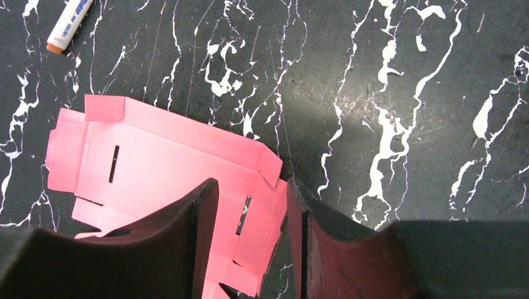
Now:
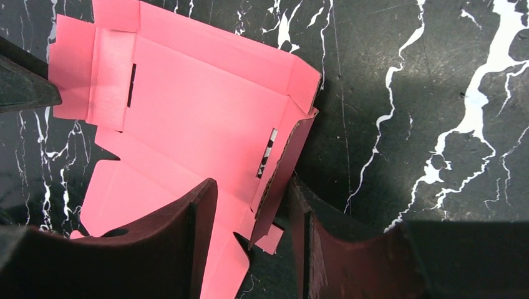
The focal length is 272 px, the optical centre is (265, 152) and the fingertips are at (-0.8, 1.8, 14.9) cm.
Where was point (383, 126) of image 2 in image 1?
[322, 192]
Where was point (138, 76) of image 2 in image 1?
[121, 155]
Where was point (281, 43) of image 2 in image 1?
[245, 133]
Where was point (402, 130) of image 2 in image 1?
[335, 195]
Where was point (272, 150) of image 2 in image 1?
[249, 211]
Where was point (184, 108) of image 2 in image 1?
[164, 182]
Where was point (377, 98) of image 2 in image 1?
[317, 174]
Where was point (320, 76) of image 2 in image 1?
[279, 159]
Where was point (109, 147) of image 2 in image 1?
[88, 220]
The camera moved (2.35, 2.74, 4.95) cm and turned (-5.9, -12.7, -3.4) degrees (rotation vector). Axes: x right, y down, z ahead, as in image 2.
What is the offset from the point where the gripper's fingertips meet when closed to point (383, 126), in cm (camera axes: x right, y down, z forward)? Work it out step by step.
Match in image 1: (322, 192)
Lens distortion: small
Without the rotation = (322, 192) rotated by (5.9, 12.7, 3.4) degrees = (386, 171)
Disparity in y = 171 - 126 = 45 px
Pixels from centre = 171 - 152 = 19 px
Depth = (focal length * move down - pixels from centre * move ahead) / disparity = (272 * 2.74 - 19 * 4.95) / 45 = (745.28 - 94.05) / 45 = 651.23 / 45 = 14.5 cm
Right of the camera = (x - centre x) * depth / focal length = (383 - 265) * 14.5 / 272 = 6.3 cm
Down from the camera = (y - centre y) * depth / focal length = (126 - 152) * 14.5 / 272 = -1.4 cm
Offset = (right, down, depth) - fingertips = (6.3, -1.4, 14.5) - (-0.8, 1.8, 14.9) = (7.1, -3.2, -0.4) cm
Would closing now pinch that exact spot? no
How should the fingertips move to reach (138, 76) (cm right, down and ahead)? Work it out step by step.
Match in image 1: (121, 155)
Lens distortion: small
Without the rotation = (121, 155) rotated by (5.9, 12.7, 3.4) degrees = (191, 122)
Disparity in x = 191 - 138 = 53 px
Pixels from centre = 191 - 265 = -74 px
Depth = (focal length * move right - pixels from centre * move ahead) / disparity = (272 * 2.35 - (-74) * 4.95) / 53 = (639.2 - (-366.3)) / 53 = 1005.5 / 53 = 19.0 cm
Right of the camera = (x - centre x) * depth / focal length = (138 - 265) * 19.0 / 272 = -8.9 cm
Down from the camera = (y - centre y) * depth / focal length = (76 - 152) * 19.0 / 272 = -5.3 cm
Offset = (right, down, depth) - fingertips = (-8.9, -5.3, 19.0) - (-0.8, 1.8, 14.9) = (-8.1, -7.1, 4.1) cm
Would closing now pinch that exact spot? no
